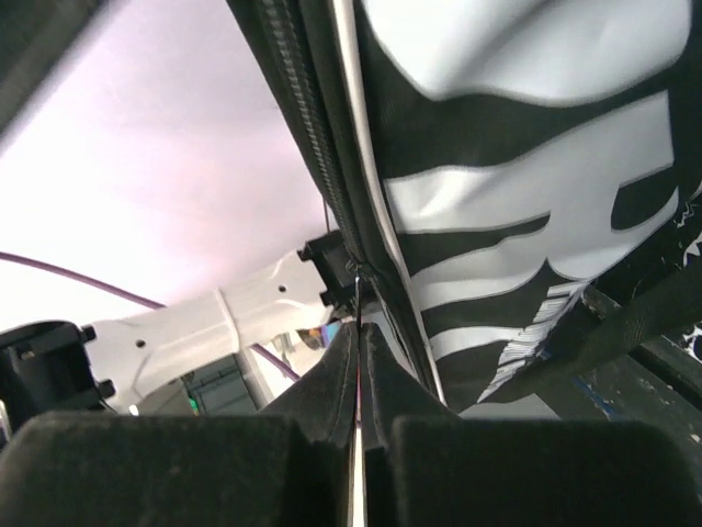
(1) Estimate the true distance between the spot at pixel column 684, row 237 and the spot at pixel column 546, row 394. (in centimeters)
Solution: I'd say 21.9 cm.
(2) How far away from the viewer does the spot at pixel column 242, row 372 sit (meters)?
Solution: It's roughly 2.736 m from the lens.
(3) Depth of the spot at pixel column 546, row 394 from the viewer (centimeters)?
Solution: It's about 42.9 cm away.
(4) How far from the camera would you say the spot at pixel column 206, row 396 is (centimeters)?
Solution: Around 262.4 cm.
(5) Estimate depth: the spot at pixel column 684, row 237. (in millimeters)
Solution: Estimated at 257 mm.
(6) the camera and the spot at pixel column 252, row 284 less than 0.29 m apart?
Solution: nope
